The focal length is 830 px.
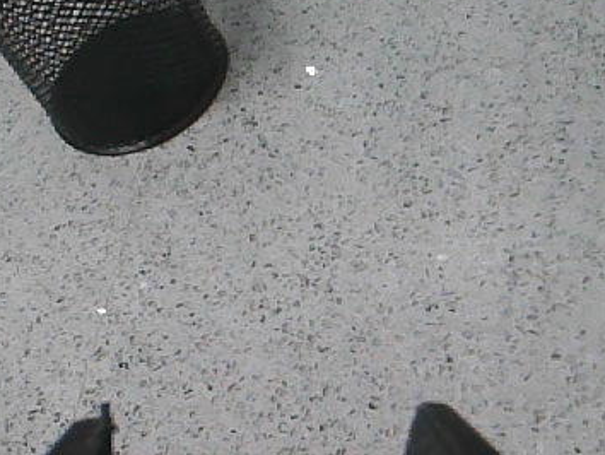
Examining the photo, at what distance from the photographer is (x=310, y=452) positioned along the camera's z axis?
0.25m

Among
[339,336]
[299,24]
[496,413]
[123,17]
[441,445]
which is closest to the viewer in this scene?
[441,445]

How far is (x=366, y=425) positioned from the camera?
251 mm

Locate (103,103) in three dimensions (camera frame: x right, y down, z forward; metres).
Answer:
(-0.079, -0.049, 0.328)

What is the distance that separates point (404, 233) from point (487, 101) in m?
0.06

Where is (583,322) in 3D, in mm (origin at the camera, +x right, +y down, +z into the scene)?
(83, 28, 252)

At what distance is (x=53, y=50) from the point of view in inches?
11.82

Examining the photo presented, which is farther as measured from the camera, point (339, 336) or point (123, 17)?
point (123, 17)

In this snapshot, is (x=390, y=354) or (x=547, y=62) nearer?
(x=390, y=354)

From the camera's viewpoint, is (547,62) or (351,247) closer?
(351,247)

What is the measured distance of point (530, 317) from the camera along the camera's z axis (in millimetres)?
258

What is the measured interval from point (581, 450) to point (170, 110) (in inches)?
7.78

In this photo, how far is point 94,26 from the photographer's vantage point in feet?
0.97

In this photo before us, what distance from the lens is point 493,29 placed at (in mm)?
326

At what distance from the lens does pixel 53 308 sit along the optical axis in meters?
0.31

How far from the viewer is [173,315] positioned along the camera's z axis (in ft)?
0.95

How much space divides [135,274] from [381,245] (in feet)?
0.30

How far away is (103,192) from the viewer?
333mm

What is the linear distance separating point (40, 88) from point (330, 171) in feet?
0.39

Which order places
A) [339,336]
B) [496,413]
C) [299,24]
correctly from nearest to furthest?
[496,413] < [339,336] < [299,24]

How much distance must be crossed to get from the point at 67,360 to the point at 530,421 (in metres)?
0.16

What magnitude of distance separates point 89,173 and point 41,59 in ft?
0.18

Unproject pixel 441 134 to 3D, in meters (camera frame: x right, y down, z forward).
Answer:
(0.050, -0.033, 0.305)
